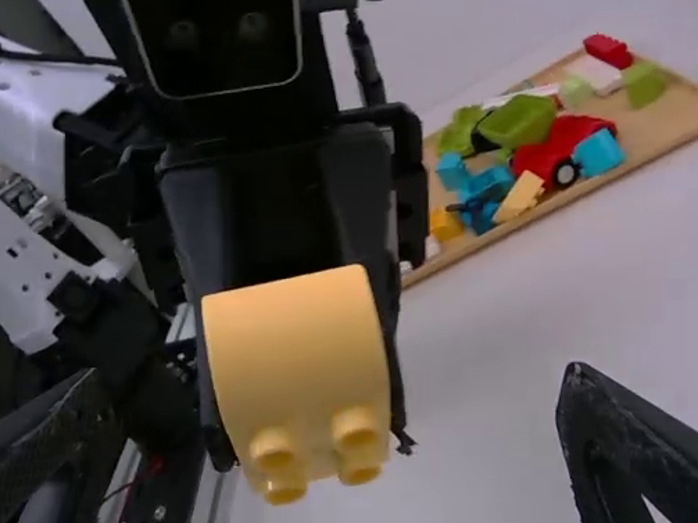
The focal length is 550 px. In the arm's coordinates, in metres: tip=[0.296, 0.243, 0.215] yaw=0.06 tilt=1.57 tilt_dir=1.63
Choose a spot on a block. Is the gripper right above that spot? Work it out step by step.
Block: at (299, 371)
Spot straight below the gripper: (376, 442)
Gap right in the image ≈ -0.006 m
Gap up in the image ≈ 0.006 m
Image right, in the arm's axes = (cos(yaw), sin(yaw)) = (cos(0.06), sin(0.06)) = (0.998, 0.060)
Image up, in the arm's axes = (-sin(yaw), cos(yaw)) = (-0.060, 0.998)
Move = gap right × image right + gap up × image up = -0.006 × (0.998, 0.060) + 0.006 × (-0.060, 0.998) = (-0.006, 0.006) m
Goal = tip + move = (0.296, 0.243) + (-0.006, 0.006) = (0.290, 0.249) m
Distance to move = √((-0.006)² + 0.006²) = 0.008 m
Lined up (within 0.02 m)? 0.008 < 0.02, so yes
